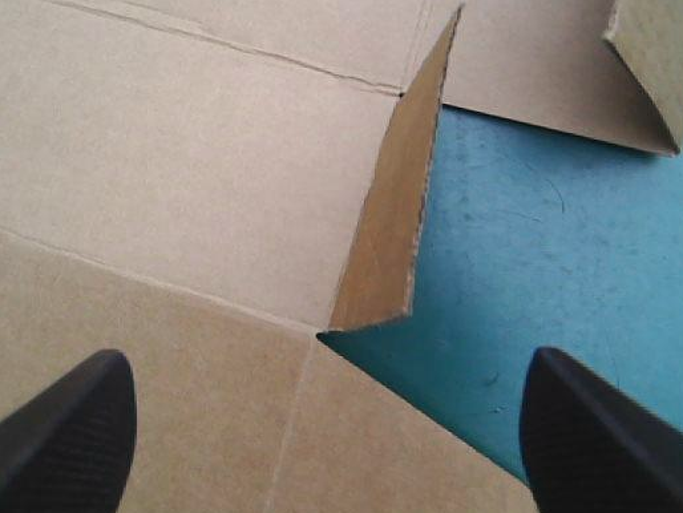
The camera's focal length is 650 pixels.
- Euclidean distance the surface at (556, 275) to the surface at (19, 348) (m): 0.22
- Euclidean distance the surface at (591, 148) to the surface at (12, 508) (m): 0.23
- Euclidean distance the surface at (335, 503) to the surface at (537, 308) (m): 0.11
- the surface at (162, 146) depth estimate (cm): 27
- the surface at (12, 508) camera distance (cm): 8
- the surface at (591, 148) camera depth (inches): 10
